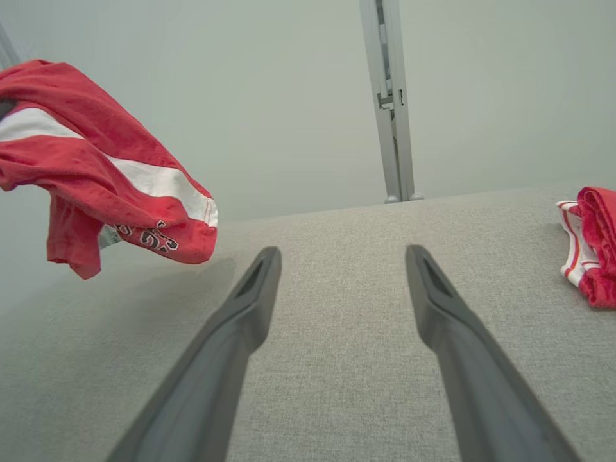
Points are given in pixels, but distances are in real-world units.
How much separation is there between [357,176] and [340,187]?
0.06 m

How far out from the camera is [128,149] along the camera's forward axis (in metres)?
0.31

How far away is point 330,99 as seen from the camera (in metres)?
0.76

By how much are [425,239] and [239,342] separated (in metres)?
0.33

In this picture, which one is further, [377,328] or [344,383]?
[377,328]

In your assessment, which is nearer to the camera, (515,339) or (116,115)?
(515,339)

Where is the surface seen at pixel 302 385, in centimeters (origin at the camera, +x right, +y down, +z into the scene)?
(-0.4, 12.0, 24.6)

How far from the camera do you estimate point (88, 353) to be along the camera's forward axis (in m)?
0.35

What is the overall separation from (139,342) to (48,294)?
292 mm

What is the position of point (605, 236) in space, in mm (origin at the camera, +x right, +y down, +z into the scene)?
(255, 5, 248)

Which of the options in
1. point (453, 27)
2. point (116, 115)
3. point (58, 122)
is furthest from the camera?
point (453, 27)

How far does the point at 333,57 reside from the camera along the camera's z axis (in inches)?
28.25

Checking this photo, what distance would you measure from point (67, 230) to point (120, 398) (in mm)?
153

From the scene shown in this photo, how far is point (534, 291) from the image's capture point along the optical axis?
26.0cm

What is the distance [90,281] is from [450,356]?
576 millimetres

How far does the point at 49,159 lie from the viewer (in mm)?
232

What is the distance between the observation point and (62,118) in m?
0.27

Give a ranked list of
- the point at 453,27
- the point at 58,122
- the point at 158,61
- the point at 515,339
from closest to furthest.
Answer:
the point at 515,339 < the point at 58,122 < the point at 453,27 < the point at 158,61

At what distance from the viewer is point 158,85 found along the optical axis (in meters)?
0.86

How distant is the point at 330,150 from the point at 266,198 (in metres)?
0.25

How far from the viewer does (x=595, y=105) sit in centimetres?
60.1

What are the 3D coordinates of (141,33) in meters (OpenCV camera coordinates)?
(-0.418, -0.497, 0.808)
